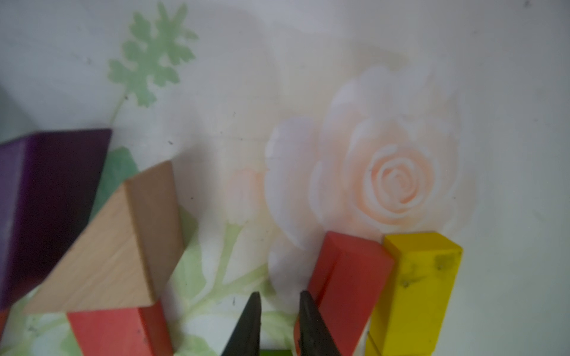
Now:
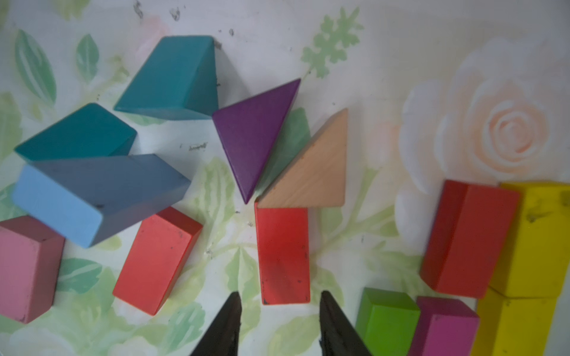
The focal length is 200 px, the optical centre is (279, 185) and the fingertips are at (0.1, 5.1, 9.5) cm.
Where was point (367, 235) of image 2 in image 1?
[239, 297]
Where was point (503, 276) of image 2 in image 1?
[381, 337]
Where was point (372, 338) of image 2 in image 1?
out of view
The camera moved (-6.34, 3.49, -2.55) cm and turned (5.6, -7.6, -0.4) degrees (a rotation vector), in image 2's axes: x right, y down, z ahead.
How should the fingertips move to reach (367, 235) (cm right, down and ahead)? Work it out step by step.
Same point in image 1: (239, 297)
Lens distortion: small
With the camera's turn undone = (239, 297) rotated by (-5.6, 7.6, 0.4) degrees = (264, 322)
Parallax in x = 264 - 367 = -103 px
Pixels from centre = 264 - 279 = -15 px
Depth = (focal length * move right - pixels from centre * move ahead) / parallax = (200 * (-6.34) - (-15) * (-2.55)) / (-103) = (-1268 - 38.25) / (-103) = -1306.25 / (-103) = 12.7 cm
Right of the camera ≈ 5.6 cm
Down from the camera ≈ 3.0 cm
Offset = (right, down, depth) - fingertips = (5.6, 3.0, 12.7) - (0.1, 5.1, 9.5) = (5.5, -2.1, 3.2) cm
Would closing now pinch that exact spot? no
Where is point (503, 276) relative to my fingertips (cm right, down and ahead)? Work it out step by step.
Same point in image 1: (381, 337)
Lens distortion: small
With the camera's turn undone = (381, 337) rotated by (-5.6, 7.6, 0.4) degrees = (427, 387)
Parallax in y = 387 - 276 = 111 px
Pixels from centre = 387 - 185 = 202 px
Depth = (focal length * move down - pixels from centre * move ahead) / parallax = (200 * 3.49 - 202 * (-2.55)) / 111 = (698 - (-515.1)) / 111 = 1213.1 / 111 = 10.9 cm
Right of the camera ≈ 12.3 cm
Down from the camera ≈ 4.6 cm
Offset = (right, down, depth) - fingertips = (12.3, 4.6, 10.9) - (0.1, 5.1, 9.5) = (12.2, -0.5, 1.4) cm
Would closing now pinch that exact spot? no
